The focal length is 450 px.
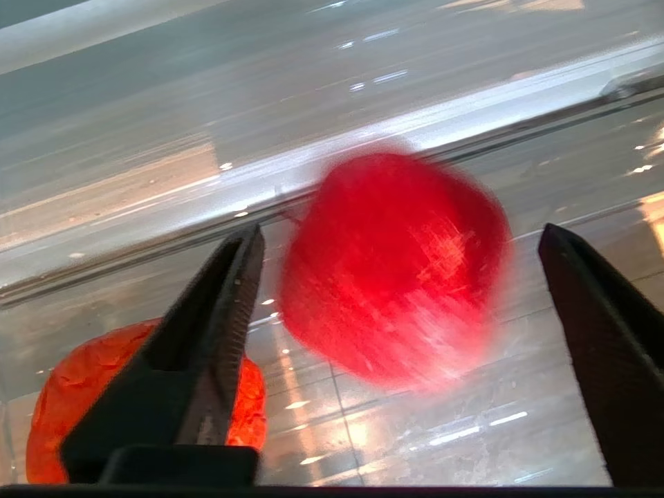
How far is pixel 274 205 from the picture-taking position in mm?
276

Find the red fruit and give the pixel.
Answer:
(393,265)

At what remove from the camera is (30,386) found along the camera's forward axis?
0.927 ft

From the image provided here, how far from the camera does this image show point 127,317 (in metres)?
0.287

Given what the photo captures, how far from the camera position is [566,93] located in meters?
0.253
